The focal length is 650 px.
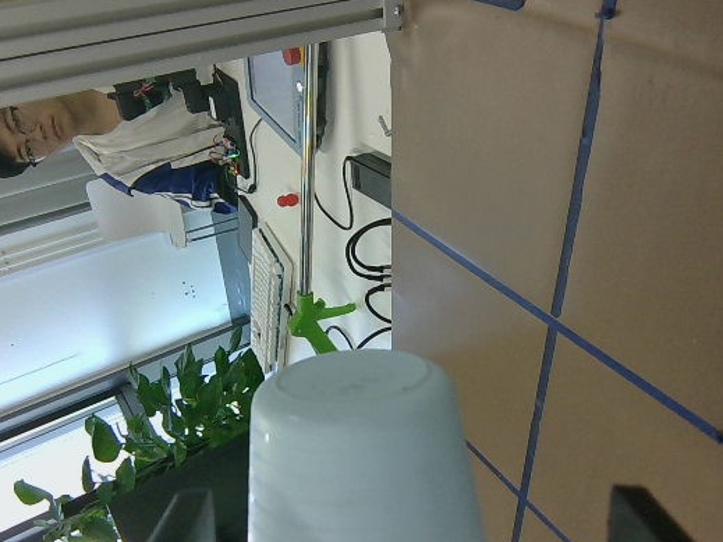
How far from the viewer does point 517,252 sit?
566mm

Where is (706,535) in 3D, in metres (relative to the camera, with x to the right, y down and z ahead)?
(0.263, 0.201, 0.492)

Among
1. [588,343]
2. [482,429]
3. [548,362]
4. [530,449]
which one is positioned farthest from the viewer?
[482,429]

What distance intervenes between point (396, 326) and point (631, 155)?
1.400 feet

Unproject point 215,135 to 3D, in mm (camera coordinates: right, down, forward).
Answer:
(-347, -321, 1535)

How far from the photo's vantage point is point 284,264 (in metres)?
1.236

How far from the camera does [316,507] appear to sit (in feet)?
0.511

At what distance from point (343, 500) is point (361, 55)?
72.1 cm

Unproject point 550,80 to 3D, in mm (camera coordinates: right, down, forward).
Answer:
(138, -139, 471)

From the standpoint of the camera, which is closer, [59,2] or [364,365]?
[364,365]

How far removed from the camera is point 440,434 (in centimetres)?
16.6

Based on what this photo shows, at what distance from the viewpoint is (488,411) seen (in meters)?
0.695

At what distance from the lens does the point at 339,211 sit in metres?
0.992

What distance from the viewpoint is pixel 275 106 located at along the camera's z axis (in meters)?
1.003

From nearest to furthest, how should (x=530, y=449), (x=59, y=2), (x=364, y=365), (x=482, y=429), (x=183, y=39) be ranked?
(x=364, y=365)
(x=59, y=2)
(x=183, y=39)
(x=530, y=449)
(x=482, y=429)

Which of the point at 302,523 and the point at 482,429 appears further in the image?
the point at 482,429

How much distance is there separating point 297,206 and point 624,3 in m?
0.768

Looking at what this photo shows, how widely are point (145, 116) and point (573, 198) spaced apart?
1225mm

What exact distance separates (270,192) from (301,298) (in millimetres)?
298

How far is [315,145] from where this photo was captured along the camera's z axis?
0.886 metres

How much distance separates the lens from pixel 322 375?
17.9 centimetres

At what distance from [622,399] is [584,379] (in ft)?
0.124

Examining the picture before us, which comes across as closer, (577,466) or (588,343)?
(588,343)
